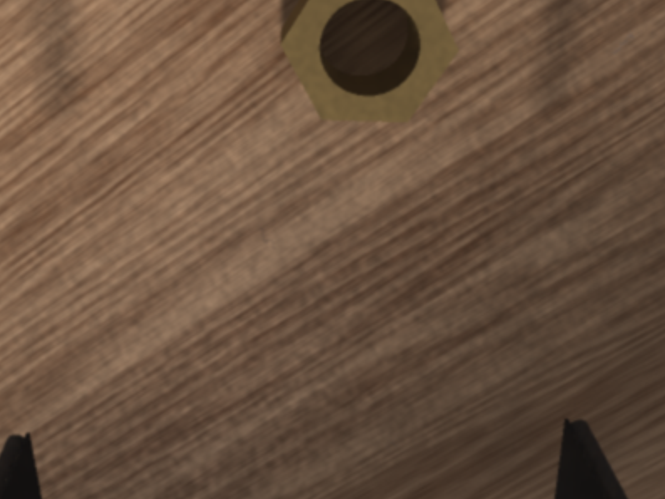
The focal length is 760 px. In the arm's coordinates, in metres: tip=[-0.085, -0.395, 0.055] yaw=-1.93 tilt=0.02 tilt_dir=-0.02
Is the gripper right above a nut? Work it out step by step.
Nut: at (391, 82)
Spot straight below the gripper: (295, 338)
Error right in the picture ≈ 0.019 m
Error up in the picture ≈ 0.058 m
Picture right, in the arm's axes = (cos(yaw), sin(yaw)) = (cos(-1.93), sin(-1.93)) = (-0.352, -0.936)
Picture up, in the arm's axes = (-sin(yaw), cos(yaw)) = (0.936, -0.352)
Move = error right * picture right + error up * picture up = 0.019 * (-0.352, -0.936) + 0.058 * (0.936, -0.352) = (0.048, -0.038) m
Goal = tip + move = (-0.085, -0.395) + (0.048, -0.038) = (-0.037, -0.433) m
Length of the move = sqrt(0.048^2 + (-0.038)^2) = 0.061 m
Lined up (within 0.02 m)? 0.061 >= 0.02, so no
